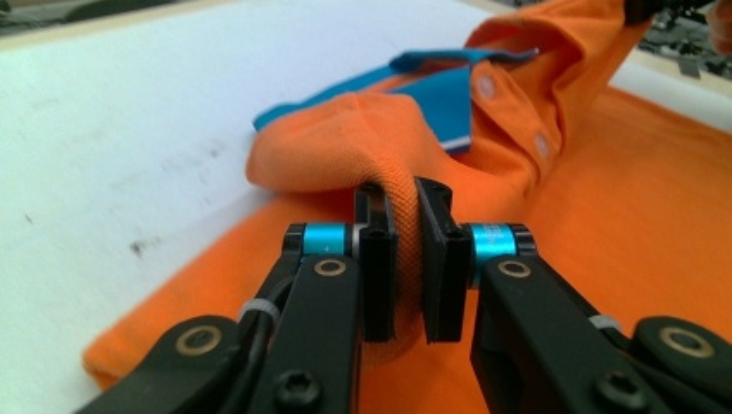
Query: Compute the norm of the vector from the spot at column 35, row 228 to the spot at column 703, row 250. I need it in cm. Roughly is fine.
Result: Roughly 36 cm.
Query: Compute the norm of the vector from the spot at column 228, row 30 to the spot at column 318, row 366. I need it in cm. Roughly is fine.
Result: Roughly 39 cm.
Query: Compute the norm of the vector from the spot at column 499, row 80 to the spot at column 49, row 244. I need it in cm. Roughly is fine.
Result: Roughly 25 cm.
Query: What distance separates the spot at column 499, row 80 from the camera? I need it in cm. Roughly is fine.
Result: Roughly 21 cm.
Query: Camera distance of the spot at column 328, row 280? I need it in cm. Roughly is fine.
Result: Roughly 7 cm.
